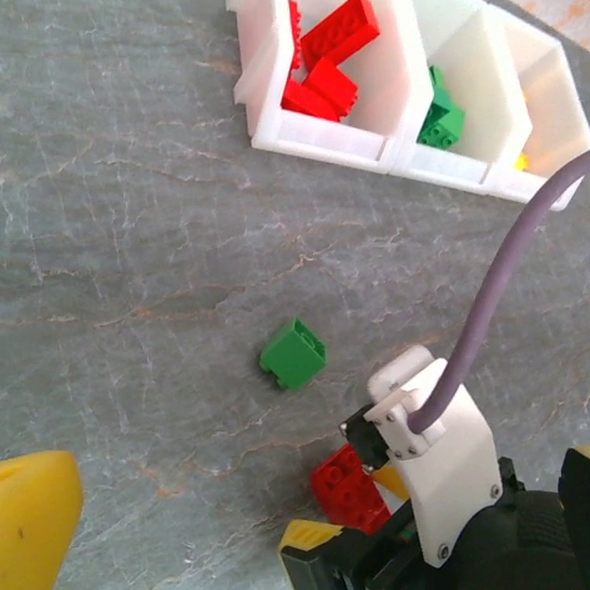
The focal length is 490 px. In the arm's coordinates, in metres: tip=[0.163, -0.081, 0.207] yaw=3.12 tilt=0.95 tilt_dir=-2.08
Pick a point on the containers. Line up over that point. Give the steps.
Containers: pixel (329, 135)
Spot straight below the gripper: (112, 475)
Gap right in the picture: about 0.114 m
Gap up in the picture: about 0.232 m
Picture right, in the arm's axes = (cos(yaw), sin(yaw)) = (cos(3.12), sin(3.12)) = (-1.000, 0.022)
Picture up, in the arm's axes = (-sin(yaw), cos(yaw)) = (-0.022, -1.000)
Move = gap right * picture right + gap up * picture up = 0.114 * (-1.000, 0.022) + 0.232 * (-0.022, -1.000) = (-0.119, -0.229) m
Target = tip + move = (0.163, -0.081) + (-0.119, -0.229) = (0.044, -0.310) m
Distance to move = sqrt((-0.119)^2 + (-0.229)^2) = 0.258 m
Lined up before the move (within 0.02 m)? 0.258 >= 0.02, so no
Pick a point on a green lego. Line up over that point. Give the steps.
Green lego: pixel (292, 354)
Spot straight below the gripper: (112, 475)
Gap right in the picture: about 0.094 m
Gap up in the picture: about 0.070 m
Picture right, in the arm's axes = (cos(yaw), sin(yaw)) = (cos(3.12), sin(3.12)) = (-1.000, 0.022)
Picture up, in the arm's axes = (-sin(yaw), cos(yaw)) = (-0.022, -1.000)
Move = gap right * picture right + gap up * picture up = 0.094 * (-1.000, 0.022) + 0.070 * (-0.022, -1.000) = (-0.096, -0.068) m
Target = tip + move = (0.163, -0.081) + (-0.096, -0.068) = (0.067, -0.149) m
Distance to move = sqrt((-0.096)^2 + (-0.068)^2) = 0.118 m
Lined up before the move (within 0.02 m)? 0.118 >= 0.02, so no
